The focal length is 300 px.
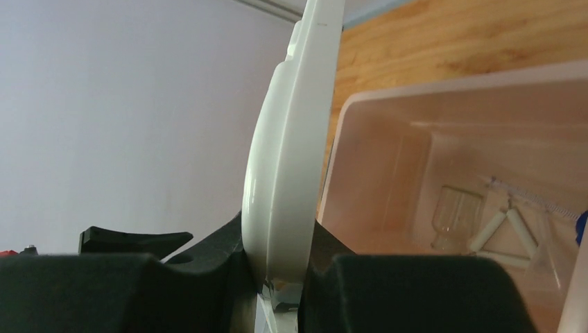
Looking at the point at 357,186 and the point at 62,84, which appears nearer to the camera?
the point at 357,186

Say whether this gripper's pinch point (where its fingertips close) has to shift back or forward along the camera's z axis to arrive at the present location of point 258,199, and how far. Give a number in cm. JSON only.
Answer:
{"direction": "back", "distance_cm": 8.7}

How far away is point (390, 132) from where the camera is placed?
424 millimetres

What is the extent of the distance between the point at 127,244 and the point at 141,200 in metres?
0.340

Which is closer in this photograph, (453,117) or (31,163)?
(453,117)

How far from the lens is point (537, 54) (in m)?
0.329

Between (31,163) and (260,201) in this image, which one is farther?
(31,163)

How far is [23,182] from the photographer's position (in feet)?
1.948

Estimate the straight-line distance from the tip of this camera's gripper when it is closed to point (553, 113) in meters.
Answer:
0.258

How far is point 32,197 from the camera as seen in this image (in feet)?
1.981

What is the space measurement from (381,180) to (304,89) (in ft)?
1.282

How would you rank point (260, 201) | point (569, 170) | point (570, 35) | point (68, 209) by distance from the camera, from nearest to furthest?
point (260, 201), point (569, 170), point (570, 35), point (68, 209)

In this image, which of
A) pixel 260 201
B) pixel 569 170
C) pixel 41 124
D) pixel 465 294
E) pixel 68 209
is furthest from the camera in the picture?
pixel 68 209

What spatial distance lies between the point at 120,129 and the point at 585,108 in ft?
2.392

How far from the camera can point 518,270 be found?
0.313m

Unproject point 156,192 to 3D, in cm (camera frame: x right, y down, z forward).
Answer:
(-31.5, 6.5, 69.3)

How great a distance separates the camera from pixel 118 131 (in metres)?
0.645

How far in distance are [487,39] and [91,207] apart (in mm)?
786

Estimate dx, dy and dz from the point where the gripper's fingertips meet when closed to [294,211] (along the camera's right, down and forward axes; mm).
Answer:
(7, -10, -89)

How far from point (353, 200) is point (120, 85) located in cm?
54.5

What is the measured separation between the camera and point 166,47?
65.3 cm

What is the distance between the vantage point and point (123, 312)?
3.1 centimetres

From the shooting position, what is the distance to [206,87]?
697 millimetres

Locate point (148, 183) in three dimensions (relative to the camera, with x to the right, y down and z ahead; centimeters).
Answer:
(-32.9, 4.3, 68.3)

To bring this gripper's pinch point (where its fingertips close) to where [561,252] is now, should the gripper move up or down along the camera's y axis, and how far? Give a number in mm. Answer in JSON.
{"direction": "down", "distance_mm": 64}

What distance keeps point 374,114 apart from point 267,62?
1.374 ft

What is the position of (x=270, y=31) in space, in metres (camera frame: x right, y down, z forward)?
(-0.050, -0.327, 0.730)
